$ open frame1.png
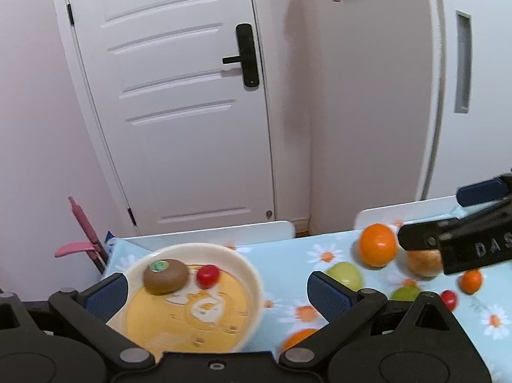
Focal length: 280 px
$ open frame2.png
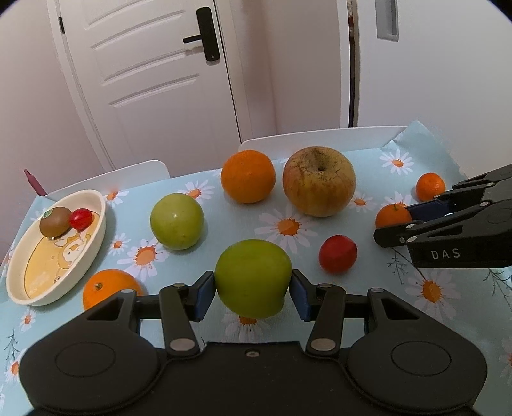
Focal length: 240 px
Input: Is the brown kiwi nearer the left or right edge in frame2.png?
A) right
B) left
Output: B
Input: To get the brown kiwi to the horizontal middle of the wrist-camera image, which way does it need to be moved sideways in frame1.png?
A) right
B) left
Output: A
